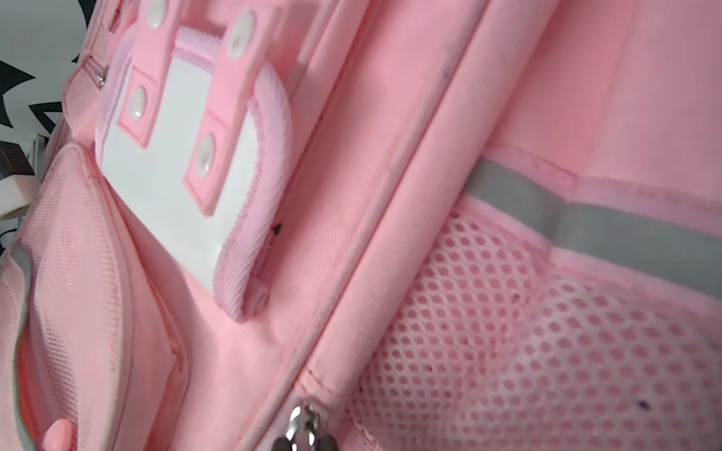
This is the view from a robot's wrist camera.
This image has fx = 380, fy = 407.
The camera depth at pixel (720, 90) is 7.3 cm.
The distance separating pixel (381, 78) and pixel (479, 365) is roughly 6.9 cm.
Relative to the camera, pixel (49, 422) sits at a depth of 14.8 cm.
